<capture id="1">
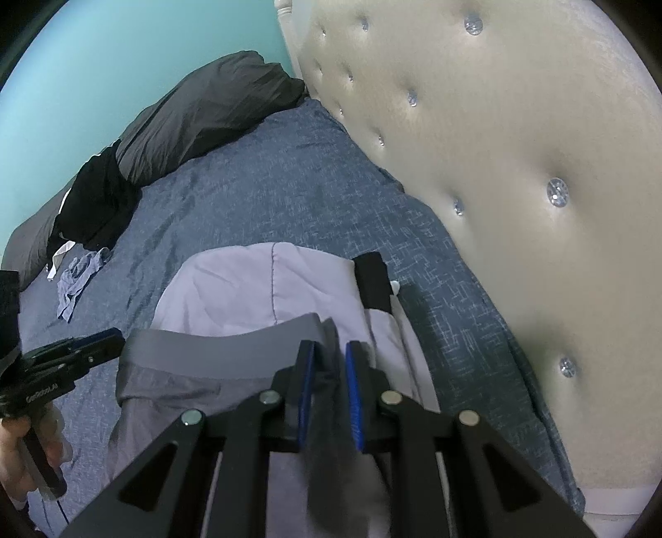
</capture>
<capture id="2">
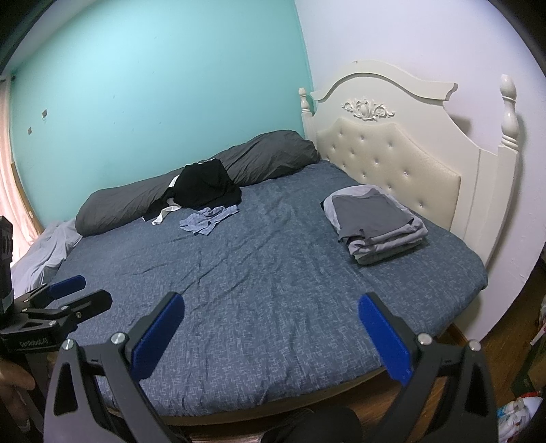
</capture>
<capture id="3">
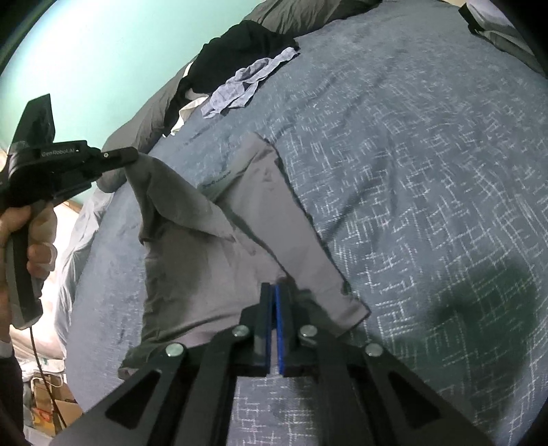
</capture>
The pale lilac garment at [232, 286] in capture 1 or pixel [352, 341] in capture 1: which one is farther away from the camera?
the pale lilac garment at [232, 286] in capture 1

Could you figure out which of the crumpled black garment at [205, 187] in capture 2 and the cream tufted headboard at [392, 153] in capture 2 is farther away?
the crumpled black garment

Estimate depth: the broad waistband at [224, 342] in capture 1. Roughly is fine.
0.15m

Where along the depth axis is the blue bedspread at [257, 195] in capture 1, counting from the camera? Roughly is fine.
0.44m

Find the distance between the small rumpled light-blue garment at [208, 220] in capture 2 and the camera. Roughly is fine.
0.98m

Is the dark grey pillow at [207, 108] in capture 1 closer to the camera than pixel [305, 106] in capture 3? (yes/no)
no

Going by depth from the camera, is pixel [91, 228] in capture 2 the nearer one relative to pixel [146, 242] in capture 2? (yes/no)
no

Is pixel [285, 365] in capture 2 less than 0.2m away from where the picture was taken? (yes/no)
no

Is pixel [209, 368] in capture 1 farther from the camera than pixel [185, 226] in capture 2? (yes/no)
no

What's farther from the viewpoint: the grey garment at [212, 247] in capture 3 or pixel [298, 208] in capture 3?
the grey garment at [212, 247] in capture 3

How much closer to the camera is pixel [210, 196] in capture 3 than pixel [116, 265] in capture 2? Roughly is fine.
0.57m

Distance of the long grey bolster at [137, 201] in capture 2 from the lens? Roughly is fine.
1.16m

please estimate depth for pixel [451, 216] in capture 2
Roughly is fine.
0.54m

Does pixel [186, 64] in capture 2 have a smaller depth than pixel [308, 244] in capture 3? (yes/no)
no

